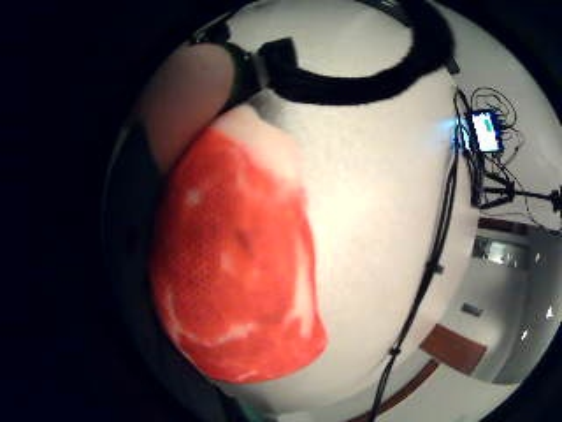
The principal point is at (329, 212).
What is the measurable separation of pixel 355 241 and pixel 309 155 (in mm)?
51

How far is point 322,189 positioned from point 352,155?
2.4 centimetres

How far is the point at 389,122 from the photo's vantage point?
7.7cm

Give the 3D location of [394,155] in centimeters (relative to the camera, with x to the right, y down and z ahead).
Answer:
(4.1, -3.6, 8.1)

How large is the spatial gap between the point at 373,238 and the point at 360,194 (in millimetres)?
27

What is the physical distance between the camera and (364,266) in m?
0.082

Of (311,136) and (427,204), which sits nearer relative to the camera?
(311,136)

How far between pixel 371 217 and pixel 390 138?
5.2cm

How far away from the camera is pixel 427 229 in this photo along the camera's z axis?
100mm

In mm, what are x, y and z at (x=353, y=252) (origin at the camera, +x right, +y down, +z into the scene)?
(14, 22, 78)

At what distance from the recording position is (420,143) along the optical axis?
0.287ft

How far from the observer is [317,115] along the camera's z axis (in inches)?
2.40

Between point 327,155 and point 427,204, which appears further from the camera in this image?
point 427,204

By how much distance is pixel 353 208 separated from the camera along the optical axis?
7.5cm

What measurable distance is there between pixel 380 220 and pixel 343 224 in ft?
0.077

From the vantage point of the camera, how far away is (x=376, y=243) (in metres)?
0.082

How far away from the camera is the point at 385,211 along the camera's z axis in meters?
0.081

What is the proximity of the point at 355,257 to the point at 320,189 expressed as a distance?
43 mm

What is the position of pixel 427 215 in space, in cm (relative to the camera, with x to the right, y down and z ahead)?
(7.8, 0.2, 9.8)

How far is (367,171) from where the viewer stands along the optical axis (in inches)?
2.95
